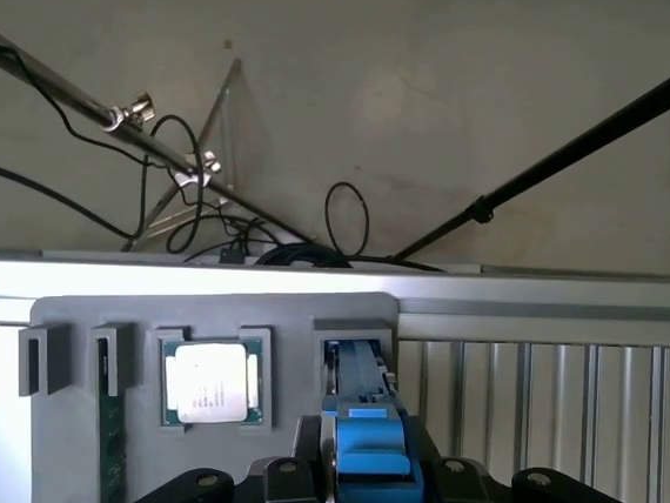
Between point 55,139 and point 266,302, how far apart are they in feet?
3.49

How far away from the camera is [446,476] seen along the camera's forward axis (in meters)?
0.10

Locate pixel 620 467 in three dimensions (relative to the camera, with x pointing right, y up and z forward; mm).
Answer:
(168, -127, 273)

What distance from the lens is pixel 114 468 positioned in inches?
9.84

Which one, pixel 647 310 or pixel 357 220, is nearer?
pixel 647 310

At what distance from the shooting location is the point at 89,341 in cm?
23.7

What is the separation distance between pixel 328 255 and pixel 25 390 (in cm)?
81.5

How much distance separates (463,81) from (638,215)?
53.5 cm

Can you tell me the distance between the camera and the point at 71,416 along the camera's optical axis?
252 millimetres

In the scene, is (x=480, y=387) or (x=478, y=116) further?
(x=478, y=116)

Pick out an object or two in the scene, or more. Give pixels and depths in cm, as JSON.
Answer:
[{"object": "processor chip", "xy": [212, 381], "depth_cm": 24.4}, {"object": "memory stick", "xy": [111, 436], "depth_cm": 24.7}, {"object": "disk", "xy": [373, 449], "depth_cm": 11.2}, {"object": "grey fixture", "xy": [78, 321], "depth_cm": 25.5}]

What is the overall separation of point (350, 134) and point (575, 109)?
0.55 m

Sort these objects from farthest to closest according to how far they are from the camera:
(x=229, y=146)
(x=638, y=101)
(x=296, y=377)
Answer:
(x=229, y=146)
(x=638, y=101)
(x=296, y=377)

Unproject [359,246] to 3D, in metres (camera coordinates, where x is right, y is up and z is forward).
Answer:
(0.056, 0.012, 1.089)

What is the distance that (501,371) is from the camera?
27.1cm

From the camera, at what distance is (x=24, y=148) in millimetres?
1065

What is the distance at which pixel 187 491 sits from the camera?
97 mm

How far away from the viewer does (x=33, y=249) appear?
106.4 cm
